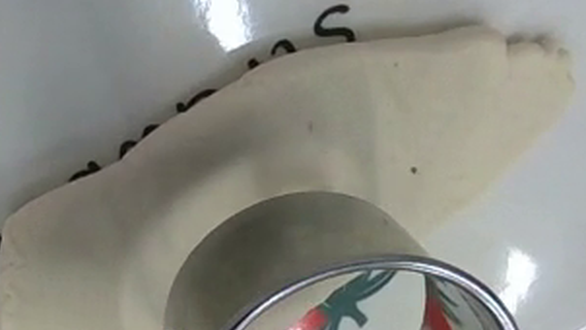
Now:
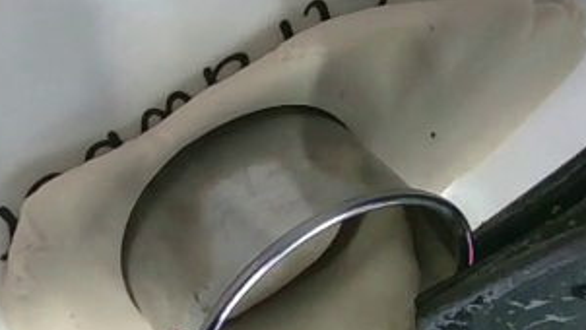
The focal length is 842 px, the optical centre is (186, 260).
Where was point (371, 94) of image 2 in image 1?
[343, 131]
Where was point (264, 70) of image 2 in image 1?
[234, 104]
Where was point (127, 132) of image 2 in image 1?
[105, 162]
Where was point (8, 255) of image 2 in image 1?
out of view
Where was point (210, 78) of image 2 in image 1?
[184, 112]
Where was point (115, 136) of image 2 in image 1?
[94, 165]
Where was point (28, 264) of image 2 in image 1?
[13, 282]
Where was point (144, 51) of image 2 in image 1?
[118, 86]
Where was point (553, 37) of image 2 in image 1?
[535, 75]
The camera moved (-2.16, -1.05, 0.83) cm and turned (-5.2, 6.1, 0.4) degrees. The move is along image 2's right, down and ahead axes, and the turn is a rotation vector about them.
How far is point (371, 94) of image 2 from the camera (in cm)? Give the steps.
Same point in image 1: (343, 131)
Lens distortion: small
Without the rotation = (343, 131) rotated by (5.2, -6.1, -0.4) degrees = (252, 53)
Shift in x = 252 − 371 = -119 px
Pixels from centre = 252 − 186 = 66 px
Depth = (focal length × move right − pixels from centre × move ahead) / shift = (842 × (-2.16) − 66 × 0.83) / (-119) = (-1818.72 − 54.78) / (-119) = -1873.5 / (-119) = 15.7 cm
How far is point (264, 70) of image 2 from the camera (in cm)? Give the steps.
Same point in image 1: (234, 104)
Lens distortion: small
Without the rotation = (234, 104) rotated by (5.2, -6.1, -0.4) degrees = (143, 23)
Shift in x = 143 − 264 = -121 px
Pixels from centre = 143 − 186 = -43 px
Depth = (focal length × move right − pixels from centre × move ahead) / shift = (842 × (-2.16) − (-43) × 0.83) / (-121) = (-1818.72 − (-35.69)) / (-121) = -1783.03 / (-121) = 14.7 cm
